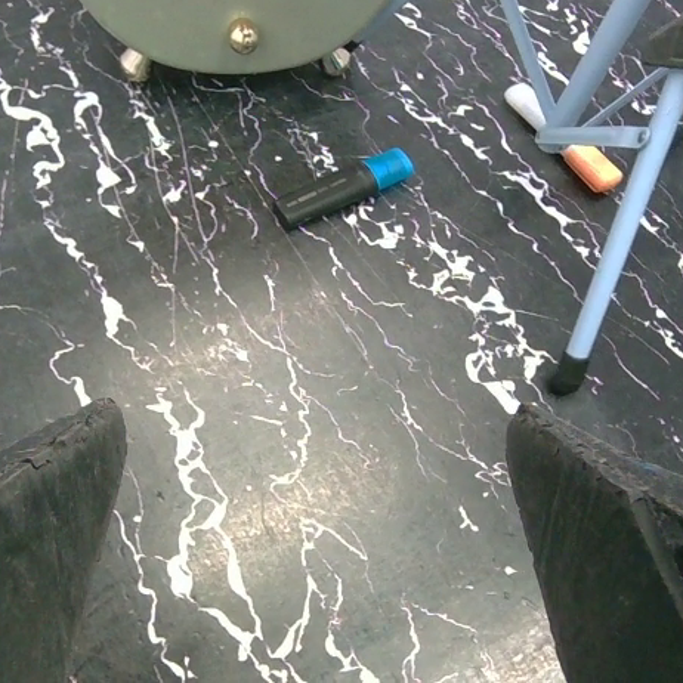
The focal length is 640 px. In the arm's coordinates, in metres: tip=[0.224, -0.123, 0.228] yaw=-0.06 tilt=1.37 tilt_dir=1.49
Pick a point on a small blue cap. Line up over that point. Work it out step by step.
Small blue cap: at (389, 164)
Where the gripper would land: (260, 560)
Offset right in the image ~ 0.076 m
Offset up in the image ~ 0.269 m
Image right, in the arm's axes = (cos(yaw), sin(yaw)) = (cos(-0.06), sin(-0.06)) = (0.998, -0.060)
Image up, in the arm's axes = (-sin(yaw), cos(yaw)) = (0.060, 0.998)
Move = offset right * image right + offset up * image up = 0.076 * (0.998, -0.060) + 0.269 * (0.060, 0.998) = (0.092, 0.264) m
New position = tip + move = (0.224, -0.123) + (0.092, 0.264) = (0.316, 0.141) m
Length of the move = sqrt(0.092**2 + 0.264**2) = 0.280 m
Lined up to begin with (within 0.02 m)? 0.280 >= 0.02, so no
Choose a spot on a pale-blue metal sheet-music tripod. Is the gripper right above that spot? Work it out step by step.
Pale-blue metal sheet-music tripod: at (563, 132)
Where the gripper would land: (260, 560)
Offset right in the image ~ 0.192 m
Offset up in the image ~ 0.281 m
Image right, in the arm's axes = (cos(yaw), sin(yaw)) = (cos(-0.06), sin(-0.06)) = (0.998, -0.060)
Image up, in the arm's axes = (-sin(yaw), cos(yaw)) = (0.060, 0.998)
Move = offset right * image right + offset up * image up = 0.192 * (0.998, -0.060) + 0.281 * (0.060, 0.998) = (0.208, 0.269) m
New position = tip + move = (0.224, -0.123) + (0.208, 0.269) = (0.432, 0.146) m
Length of the move = sqrt(0.208**2 + 0.269**2) = 0.340 m
Lined up (within 0.02 m)? 0.340 >= 0.02, so no
